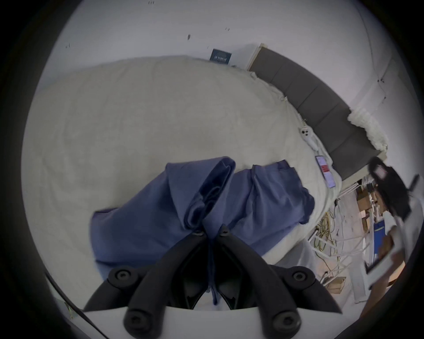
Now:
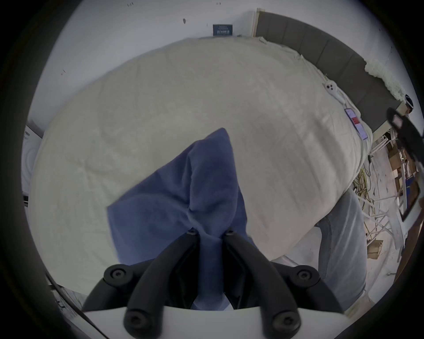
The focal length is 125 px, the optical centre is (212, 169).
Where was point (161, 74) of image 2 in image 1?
[137, 86]
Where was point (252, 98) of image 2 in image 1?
[212, 132]
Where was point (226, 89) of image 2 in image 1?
[188, 118]
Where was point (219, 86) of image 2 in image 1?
[183, 113]
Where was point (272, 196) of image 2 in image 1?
hidden
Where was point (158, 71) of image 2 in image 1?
[137, 82]
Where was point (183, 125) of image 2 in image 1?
[130, 147]
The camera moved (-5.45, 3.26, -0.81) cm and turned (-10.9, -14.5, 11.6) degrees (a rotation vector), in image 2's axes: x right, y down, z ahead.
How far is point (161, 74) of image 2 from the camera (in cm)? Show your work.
In image 1: (137, 86)
Lens distortion: too large to triangulate
Depth by eye ≈ 32.0 cm
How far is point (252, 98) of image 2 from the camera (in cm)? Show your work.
In image 1: (212, 132)
Lens distortion: too large to triangulate
Depth by eye ≈ 27.4 cm
